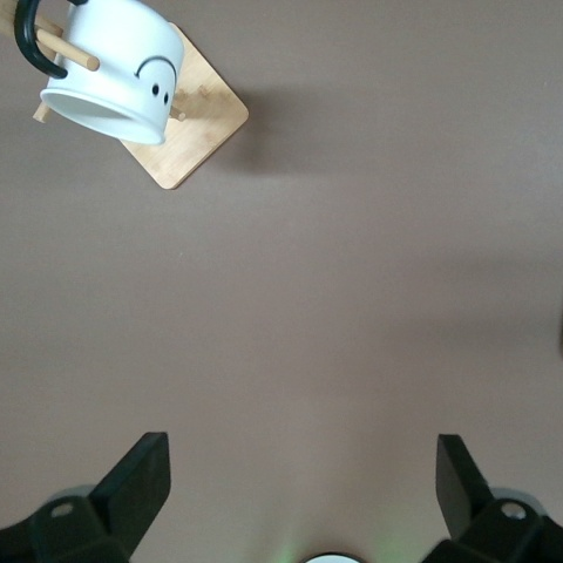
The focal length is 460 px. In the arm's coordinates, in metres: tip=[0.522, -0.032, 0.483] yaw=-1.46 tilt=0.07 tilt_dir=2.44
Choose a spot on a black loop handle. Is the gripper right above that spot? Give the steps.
Black loop handle: pixel (25, 20)
Spot straight below the gripper: (341, 284)
Gap right in the picture ≈ -0.200 m
Gap up in the picture ≈ 0.226 m
Picture right, in the arm's axes = (cos(yaw), sin(yaw)) = (cos(-1.46), sin(-1.46)) = (0.111, -0.994)
Picture up, in the arm's axes = (-sin(yaw), cos(yaw)) = (0.994, 0.111)
Move = gap right · picture right + gap up · picture up = -0.200 · (0.111, -0.994) + 0.226 · (0.994, 0.111) = (0.202, 0.224) m
Target = tip + move = (0.522, -0.032) + (0.202, 0.224) = (0.724, 0.192) m
Distance to move = √(0.202² + 0.224²) = 0.302 m
Lined up (within 0.02 m)? 0.302 ≥ 0.02, so no
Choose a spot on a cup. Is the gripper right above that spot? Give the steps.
Cup: pixel (121, 100)
Spot straight below the gripper: (341, 284)
Gap right in the picture ≈ -0.152 m
Gap up in the picture ≈ 0.180 m
Picture right, in the arm's axes = (cos(yaw), sin(yaw)) = (cos(-1.46), sin(-1.46)) = (0.111, -0.994)
Picture up, in the arm's axes = (-sin(yaw), cos(yaw)) = (0.994, 0.111)
Move = gap right · picture right + gap up · picture up = -0.152 · (0.111, -0.994) + 0.180 · (0.994, 0.111) = (0.162, 0.171) m
Target = tip + move = (0.522, -0.032) + (0.162, 0.171) = (0.684, 0.139) m
Distance to move = √(0.162² + 0.171²) = 0.236 m
Lined up (within 0.02 m)? 0.236 ≥ 0.02, so no
